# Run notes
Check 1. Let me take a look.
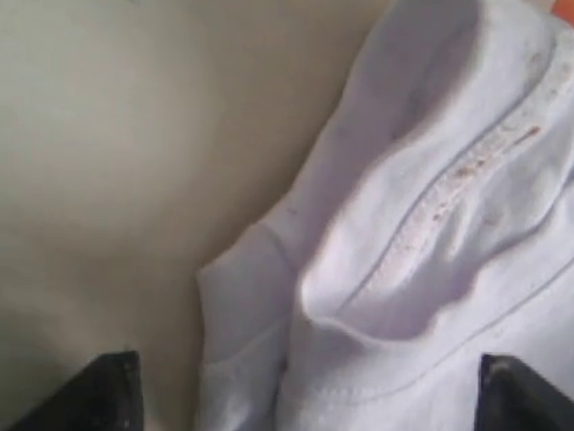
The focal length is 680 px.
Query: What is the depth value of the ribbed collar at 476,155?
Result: It's roughly 0.13 metres from the lens.
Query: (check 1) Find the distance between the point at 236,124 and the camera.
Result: Roughly 0.14 metres.
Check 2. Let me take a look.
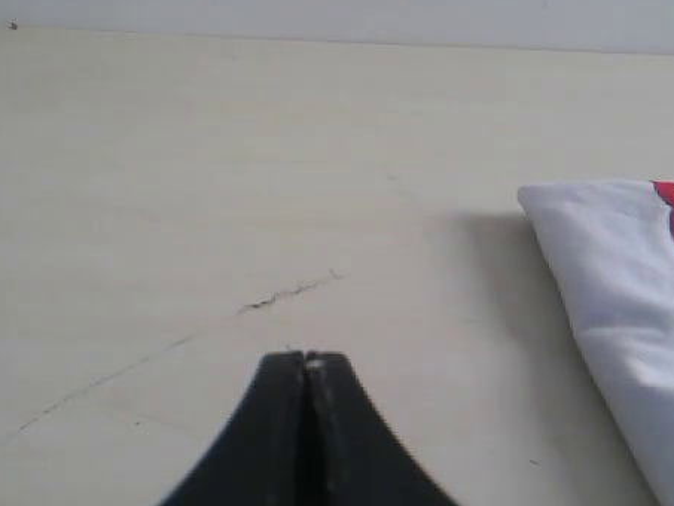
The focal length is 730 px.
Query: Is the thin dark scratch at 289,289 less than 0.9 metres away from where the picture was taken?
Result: Yes
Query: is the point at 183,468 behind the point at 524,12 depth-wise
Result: No
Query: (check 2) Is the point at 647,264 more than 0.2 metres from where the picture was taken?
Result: Yes
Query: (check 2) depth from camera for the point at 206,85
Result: Its depth is about 0.58 metres.
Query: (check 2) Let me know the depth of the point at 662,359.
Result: About 0.34 metres.
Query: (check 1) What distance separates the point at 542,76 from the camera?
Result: Around 0.13 metres.
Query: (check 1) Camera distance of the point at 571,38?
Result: Approximately 0.13 metres.
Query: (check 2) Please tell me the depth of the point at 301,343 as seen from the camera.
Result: Close to 0.36 metres.
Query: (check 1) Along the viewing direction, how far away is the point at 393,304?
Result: Around 0.14 metres.
